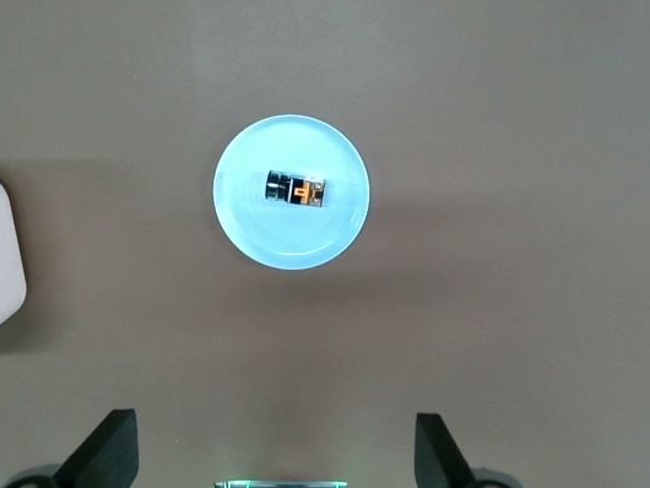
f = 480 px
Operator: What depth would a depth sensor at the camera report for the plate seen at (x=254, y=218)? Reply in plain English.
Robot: Depth: 23.1 inches.
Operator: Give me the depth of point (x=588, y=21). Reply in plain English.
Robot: 21.0 inches, roughly.
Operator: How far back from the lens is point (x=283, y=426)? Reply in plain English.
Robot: The depth is 26.3 inches.
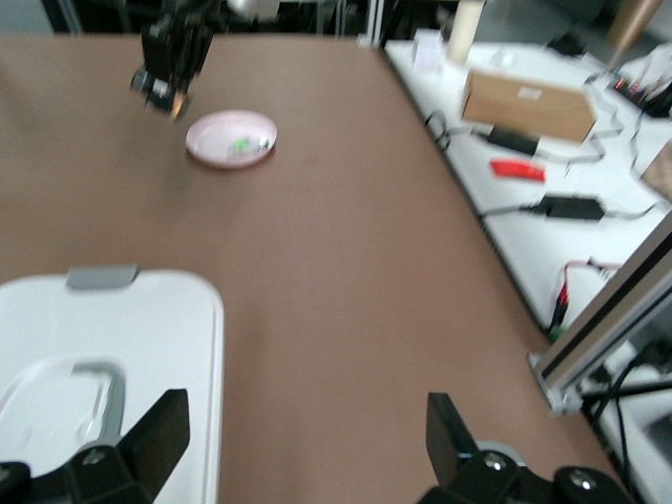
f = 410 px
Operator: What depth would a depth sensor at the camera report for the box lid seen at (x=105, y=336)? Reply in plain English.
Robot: Depth: 14.5 inches.
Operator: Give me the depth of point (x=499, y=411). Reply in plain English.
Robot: 20.1 inches, roughly.
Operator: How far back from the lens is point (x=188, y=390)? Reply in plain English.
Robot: The depth is 13.7 inches.
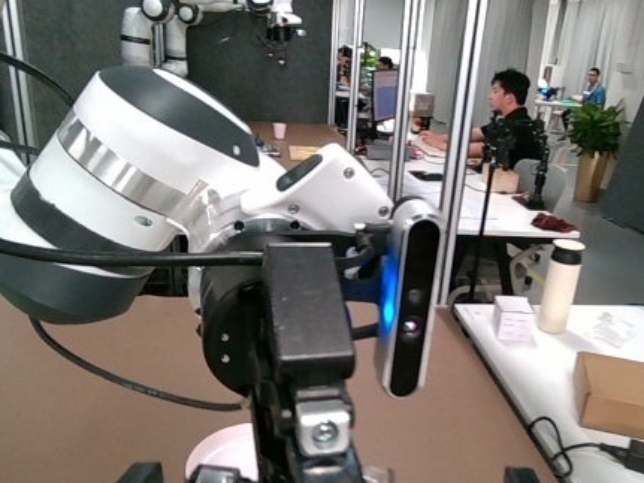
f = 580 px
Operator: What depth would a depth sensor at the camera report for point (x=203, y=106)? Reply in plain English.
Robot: Depth: 13.7 inches.
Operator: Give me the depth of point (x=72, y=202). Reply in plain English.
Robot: 13.5 inches, roughly.
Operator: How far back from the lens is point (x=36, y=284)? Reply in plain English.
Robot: The depth is 13.7 inches.
